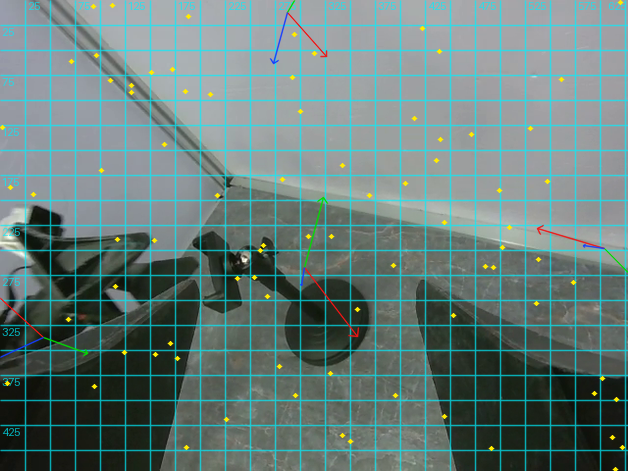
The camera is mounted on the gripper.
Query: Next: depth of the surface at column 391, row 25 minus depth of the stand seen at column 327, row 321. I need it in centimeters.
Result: About -15.9 cm.
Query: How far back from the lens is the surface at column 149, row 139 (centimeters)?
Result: About 70.0 cm.
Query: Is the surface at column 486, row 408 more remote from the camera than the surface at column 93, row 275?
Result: No.
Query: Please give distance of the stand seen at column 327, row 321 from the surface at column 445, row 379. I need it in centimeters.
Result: About 35.8 cm.
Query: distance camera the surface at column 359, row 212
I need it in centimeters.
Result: About 56.3 cm.
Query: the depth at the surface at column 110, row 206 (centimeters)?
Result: About 67.7 cm.
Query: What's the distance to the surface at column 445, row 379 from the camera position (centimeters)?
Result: About 11.7 cm.
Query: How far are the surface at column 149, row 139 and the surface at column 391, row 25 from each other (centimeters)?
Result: About 53.2 cm.
